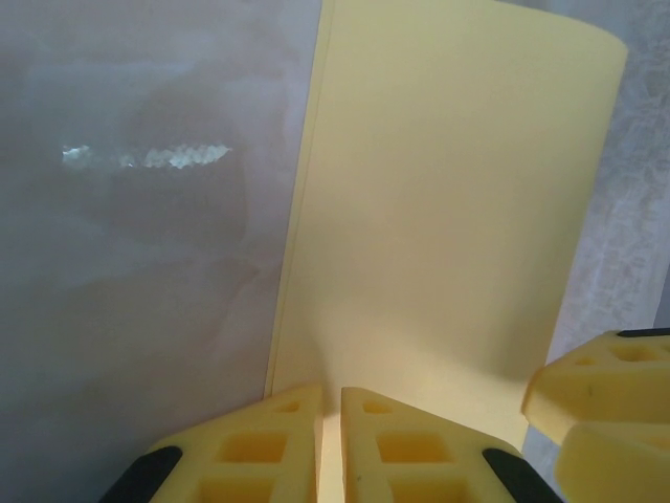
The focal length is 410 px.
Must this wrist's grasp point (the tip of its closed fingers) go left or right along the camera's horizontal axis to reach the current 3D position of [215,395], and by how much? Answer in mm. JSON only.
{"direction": "left", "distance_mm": 22}

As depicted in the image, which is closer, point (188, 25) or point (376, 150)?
point (188, 25)

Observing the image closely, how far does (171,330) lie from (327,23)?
60mm

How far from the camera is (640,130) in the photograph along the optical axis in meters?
0.226

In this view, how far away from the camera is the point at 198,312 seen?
0.228 ft

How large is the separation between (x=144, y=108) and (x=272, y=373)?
0.177 ft

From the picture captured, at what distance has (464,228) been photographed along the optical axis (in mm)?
111

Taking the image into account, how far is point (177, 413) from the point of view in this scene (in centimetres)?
7.1

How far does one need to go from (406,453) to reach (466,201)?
6.5cm

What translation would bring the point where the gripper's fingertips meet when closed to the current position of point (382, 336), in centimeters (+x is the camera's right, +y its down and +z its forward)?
(1.3, -1.4, 0.7)

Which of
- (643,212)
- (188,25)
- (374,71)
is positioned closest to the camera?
(188,25)

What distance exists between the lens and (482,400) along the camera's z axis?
13.8 cm

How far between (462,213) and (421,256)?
18 mm

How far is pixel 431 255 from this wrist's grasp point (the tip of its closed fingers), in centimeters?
4.4

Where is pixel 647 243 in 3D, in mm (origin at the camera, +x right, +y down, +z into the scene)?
(244, -9, 311)

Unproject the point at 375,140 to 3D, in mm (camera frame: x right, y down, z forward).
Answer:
(10, -24, 85)

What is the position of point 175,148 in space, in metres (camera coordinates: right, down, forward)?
(-0.023, -0.016, 0.061)

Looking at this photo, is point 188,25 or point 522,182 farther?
point 522,182

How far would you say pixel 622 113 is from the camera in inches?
7.85

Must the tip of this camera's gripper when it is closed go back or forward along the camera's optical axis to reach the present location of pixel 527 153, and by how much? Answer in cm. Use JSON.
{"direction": "forward", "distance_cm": 2.9}

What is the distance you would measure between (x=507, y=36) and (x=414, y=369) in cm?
9.1

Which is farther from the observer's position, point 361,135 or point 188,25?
point 361,135

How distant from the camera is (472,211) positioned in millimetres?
111

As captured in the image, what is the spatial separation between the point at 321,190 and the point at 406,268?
0.107ft

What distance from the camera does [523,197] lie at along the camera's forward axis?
0.415 feet

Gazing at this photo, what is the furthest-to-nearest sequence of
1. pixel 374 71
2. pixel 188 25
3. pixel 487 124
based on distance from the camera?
pixel 487 124, pixel 374 71, pixel 188 25

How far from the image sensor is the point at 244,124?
6.7cm
